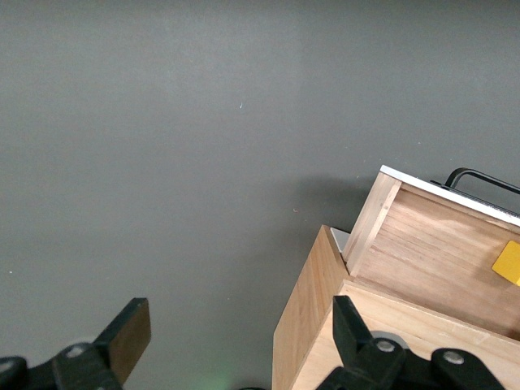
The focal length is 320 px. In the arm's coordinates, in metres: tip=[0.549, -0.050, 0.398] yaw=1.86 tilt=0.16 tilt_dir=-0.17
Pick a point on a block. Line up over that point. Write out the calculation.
Block: pixel (506, 266)
Where the gripper would land: (273, 179)
Gap right in the picture ≈ 0.320 m
Gap up in the picture ≈ -0.096 m
Picture right, in the arm's axes = (cos(yaw), sin(yaw)) = (cos(1.86), sin(1.86)) = (-0.285, 0.958)
Picture up, in the arm's axes = (-sin(yaw), cos(yaw)) = (-0.958, -0.285)
Move = gap right × picture right + gap up × picture up = 0.320 × (-0.285, 0.958) + (-0.096) × (-0.958, -0.285) = (0.001, 0.334) m
New position = tip + move = (0.549, -0.050) + (0.001, 0.334) = (0.550, 0.284) m
Distance to move = √(0.001² + 0.334²) = 0.334 m
Lined up before the move (within 0.02 m)? 0.334 ≥ 0.02, so no
